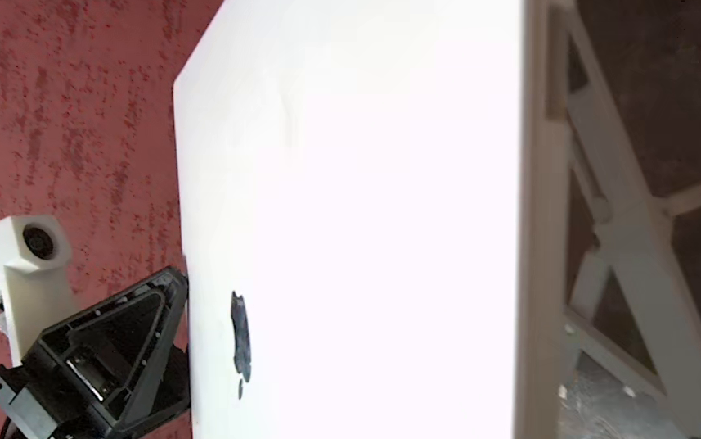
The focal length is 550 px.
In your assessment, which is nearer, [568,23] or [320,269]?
[568,23]

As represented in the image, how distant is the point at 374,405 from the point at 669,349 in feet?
0.395

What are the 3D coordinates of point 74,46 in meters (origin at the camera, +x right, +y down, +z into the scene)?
(-0.289, -0.169, 0.693)

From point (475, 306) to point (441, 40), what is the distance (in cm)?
3.0

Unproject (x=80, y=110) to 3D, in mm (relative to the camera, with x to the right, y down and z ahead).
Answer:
(-288, -106, 697)

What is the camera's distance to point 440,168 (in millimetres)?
69

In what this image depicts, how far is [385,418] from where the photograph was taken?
8.9 centimetres

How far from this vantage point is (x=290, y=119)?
135mm

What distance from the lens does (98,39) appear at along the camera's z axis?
0.699m

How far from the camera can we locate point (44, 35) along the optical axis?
0.684 m

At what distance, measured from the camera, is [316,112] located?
0.119m

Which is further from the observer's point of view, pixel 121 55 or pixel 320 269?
pixel 121 55

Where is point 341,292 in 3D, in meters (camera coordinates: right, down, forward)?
(-0.001, 0.013, 0.107)

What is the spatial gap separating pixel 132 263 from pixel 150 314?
0.395 meters

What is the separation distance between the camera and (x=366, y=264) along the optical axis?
0.094 metres

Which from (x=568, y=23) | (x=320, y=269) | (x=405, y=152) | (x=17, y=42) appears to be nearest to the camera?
(x=568, y=23)

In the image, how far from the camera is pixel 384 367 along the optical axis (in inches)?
3.51

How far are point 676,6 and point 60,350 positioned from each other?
0.366 meters

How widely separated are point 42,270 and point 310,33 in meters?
0.306

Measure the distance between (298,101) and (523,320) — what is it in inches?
3.31

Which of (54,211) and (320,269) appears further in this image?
(54,211)

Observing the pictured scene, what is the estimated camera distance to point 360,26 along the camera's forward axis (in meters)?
0.096

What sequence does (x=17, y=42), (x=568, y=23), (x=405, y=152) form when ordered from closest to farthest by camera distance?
(x=568, y=23) < (x=405, y=152) < (x=17, y=42)
